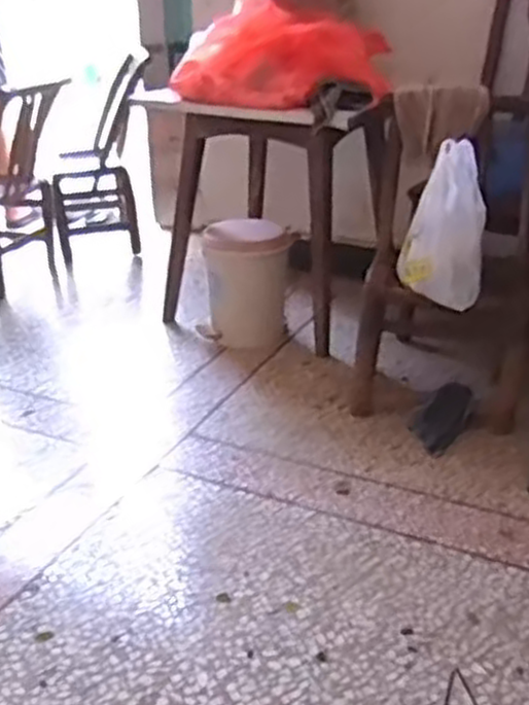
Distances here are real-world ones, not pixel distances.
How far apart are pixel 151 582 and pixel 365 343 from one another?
0.81 m

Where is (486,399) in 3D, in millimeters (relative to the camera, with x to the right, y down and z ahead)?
(532, 124, 1874)

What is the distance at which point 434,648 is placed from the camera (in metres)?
1.18

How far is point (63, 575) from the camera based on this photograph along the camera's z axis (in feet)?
4.37

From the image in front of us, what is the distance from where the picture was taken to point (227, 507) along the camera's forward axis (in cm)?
152.7

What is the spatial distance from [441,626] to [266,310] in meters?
1.26

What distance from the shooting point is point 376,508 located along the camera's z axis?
1.53m

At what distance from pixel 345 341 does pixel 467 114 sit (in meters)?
0.77

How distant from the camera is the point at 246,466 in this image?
1667mm

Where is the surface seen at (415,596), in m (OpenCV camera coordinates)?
(0.260, 0.425, 1.293)

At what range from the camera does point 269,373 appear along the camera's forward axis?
2134 mm

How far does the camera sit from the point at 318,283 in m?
2.22

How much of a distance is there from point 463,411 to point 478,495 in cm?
28.2

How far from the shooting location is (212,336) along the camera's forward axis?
2.27m

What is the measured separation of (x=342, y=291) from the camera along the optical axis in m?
2.53

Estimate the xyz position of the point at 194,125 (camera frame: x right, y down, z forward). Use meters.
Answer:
(-0.193, -0.592, 2.207)

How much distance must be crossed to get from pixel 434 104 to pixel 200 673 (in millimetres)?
1379

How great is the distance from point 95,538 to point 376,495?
57.4cm
